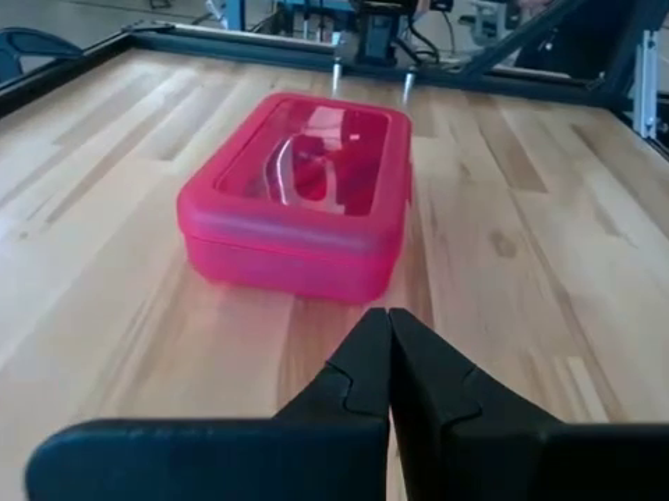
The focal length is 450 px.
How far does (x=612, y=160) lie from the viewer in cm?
52.3

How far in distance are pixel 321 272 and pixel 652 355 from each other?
21.8cm

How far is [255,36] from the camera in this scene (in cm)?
74.7

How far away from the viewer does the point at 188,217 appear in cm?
26.7

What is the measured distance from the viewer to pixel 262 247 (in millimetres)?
266

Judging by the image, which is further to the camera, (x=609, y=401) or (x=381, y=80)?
(x=381, y=80)

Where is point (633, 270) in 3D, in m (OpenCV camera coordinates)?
(0.239, 0.016, 0.349)

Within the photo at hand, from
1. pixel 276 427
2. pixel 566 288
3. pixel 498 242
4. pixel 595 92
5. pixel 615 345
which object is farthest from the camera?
pixel 595 92

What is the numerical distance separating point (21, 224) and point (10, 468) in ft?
0.64

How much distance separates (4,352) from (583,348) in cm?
33.3

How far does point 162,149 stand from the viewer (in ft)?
1.46

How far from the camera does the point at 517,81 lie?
2.288 feet

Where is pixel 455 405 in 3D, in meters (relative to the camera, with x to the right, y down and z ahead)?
(0.017, 0.022, 0.062)

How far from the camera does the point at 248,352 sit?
25.5 centimetres

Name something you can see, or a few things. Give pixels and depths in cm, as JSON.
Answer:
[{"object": "lid", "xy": [319, 157], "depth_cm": 39.1}]

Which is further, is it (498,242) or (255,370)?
(498,242)

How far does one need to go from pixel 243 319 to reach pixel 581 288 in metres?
0.24

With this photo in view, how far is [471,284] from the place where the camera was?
0.32m
